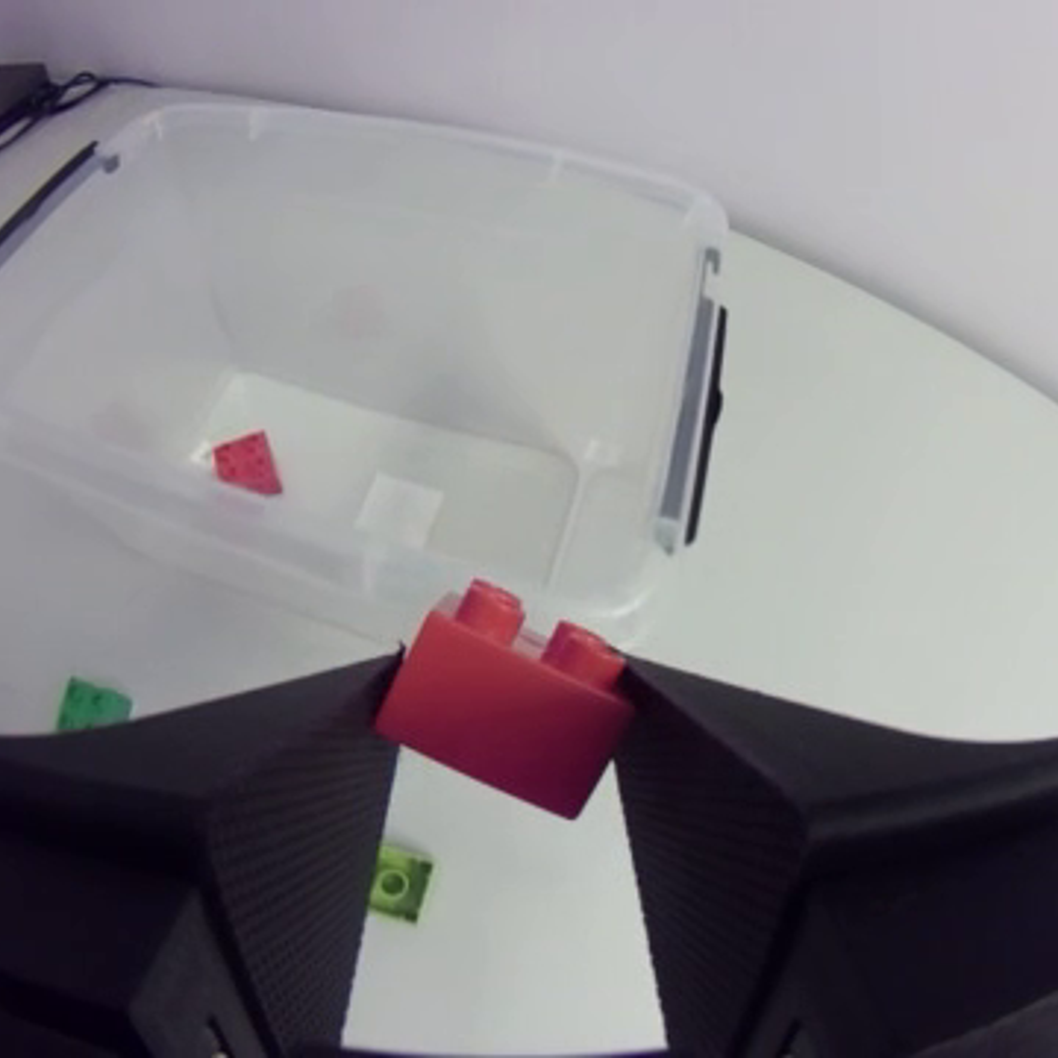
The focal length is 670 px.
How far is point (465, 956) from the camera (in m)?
0.248
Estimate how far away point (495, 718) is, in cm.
9.1
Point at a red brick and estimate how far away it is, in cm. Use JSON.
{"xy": [492, 686], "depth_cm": 9.1}
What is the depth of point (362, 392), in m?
0.379
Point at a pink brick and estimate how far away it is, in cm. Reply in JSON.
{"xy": [248, 462], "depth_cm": 34.9}
